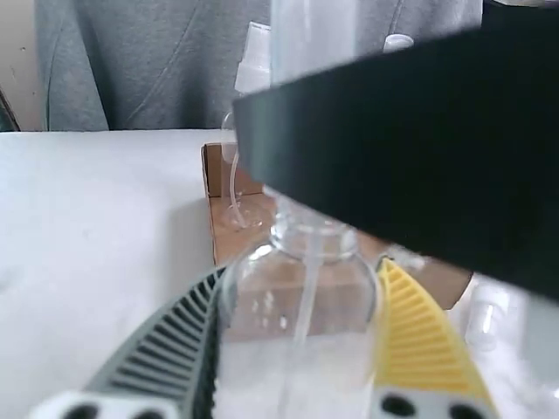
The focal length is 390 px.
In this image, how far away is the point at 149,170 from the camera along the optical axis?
1.483 ft

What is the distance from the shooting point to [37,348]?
25.9cm

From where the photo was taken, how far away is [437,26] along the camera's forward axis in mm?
475

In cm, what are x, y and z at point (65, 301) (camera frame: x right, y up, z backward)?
(-16.0, -6.7, -29.3)

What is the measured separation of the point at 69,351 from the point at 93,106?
0.341 meters

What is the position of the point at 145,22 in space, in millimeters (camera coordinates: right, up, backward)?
(-150, 209, -440)

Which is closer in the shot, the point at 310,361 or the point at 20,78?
the point at 310,361

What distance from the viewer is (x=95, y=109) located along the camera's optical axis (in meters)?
0.500

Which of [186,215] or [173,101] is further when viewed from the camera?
[173,101]

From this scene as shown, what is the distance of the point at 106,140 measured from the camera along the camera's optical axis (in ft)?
1.655

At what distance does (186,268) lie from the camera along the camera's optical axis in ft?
1.056

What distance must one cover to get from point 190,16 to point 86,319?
0.329 m

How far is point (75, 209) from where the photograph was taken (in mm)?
388

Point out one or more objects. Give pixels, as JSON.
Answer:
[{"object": "clear bottle", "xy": [297, 305]}]

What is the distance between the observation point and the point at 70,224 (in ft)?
1.208

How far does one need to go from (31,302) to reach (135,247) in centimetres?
8.5

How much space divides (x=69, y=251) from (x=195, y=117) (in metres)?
0.245

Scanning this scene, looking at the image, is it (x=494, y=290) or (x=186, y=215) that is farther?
(x=186, y=215)
